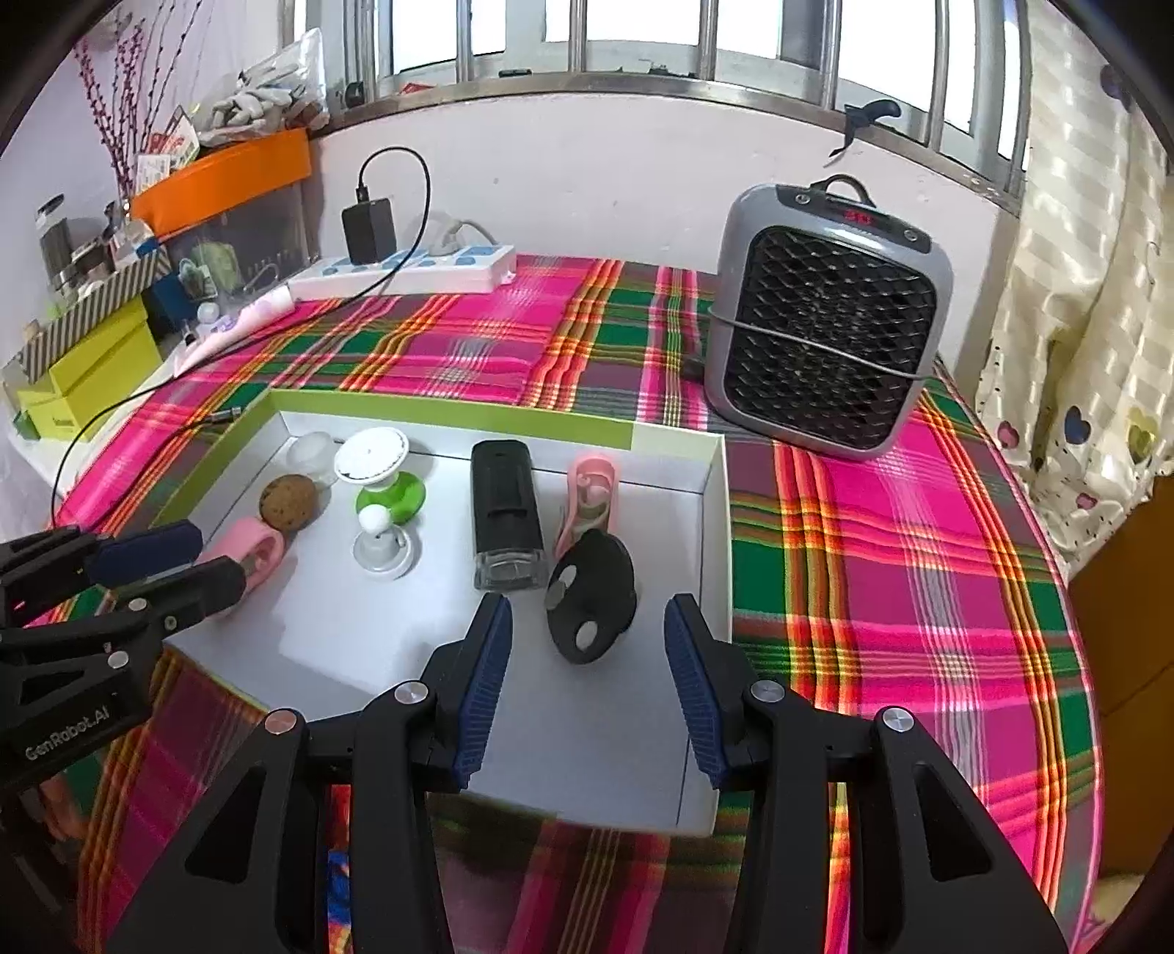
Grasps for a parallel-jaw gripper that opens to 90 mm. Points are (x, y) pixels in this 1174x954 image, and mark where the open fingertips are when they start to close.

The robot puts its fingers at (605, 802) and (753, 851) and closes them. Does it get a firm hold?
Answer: Yes

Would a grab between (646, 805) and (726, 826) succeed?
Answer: Yes

